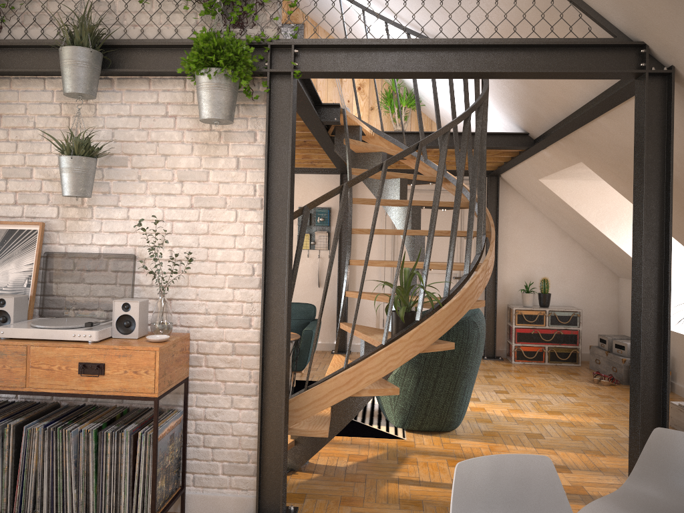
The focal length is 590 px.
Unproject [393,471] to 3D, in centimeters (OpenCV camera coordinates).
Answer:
(33, 154, 380)

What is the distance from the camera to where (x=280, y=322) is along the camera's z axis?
312cm

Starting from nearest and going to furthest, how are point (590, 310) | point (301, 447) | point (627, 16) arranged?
point (627, 16)
point (301, 447)
point (590, 310)

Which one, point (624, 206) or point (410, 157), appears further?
point (624, 206)

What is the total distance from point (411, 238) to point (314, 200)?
1.36 meters

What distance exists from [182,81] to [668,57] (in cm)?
249

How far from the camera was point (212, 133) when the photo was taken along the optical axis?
10.5ft

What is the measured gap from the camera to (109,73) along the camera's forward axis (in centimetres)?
321

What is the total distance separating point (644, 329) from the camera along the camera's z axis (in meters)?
2.98

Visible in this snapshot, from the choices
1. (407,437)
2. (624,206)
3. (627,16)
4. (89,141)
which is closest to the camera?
(627,16)

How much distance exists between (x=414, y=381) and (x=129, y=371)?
2369mm

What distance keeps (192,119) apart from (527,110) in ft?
9.67

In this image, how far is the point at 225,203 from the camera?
3193 millimetres

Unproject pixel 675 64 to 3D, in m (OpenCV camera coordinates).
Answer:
(1.64, -0.82, 2.91)

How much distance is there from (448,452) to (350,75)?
269 centimetres

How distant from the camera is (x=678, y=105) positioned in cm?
320

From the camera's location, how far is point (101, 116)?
10.7 ft

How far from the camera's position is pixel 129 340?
2.89 meters

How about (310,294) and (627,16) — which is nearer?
(627,16)

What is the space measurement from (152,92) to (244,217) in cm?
85

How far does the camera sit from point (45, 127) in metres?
3.28

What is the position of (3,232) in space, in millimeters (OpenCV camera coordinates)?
(-1853, 4, 3242)

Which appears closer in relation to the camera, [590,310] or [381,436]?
[381,436]
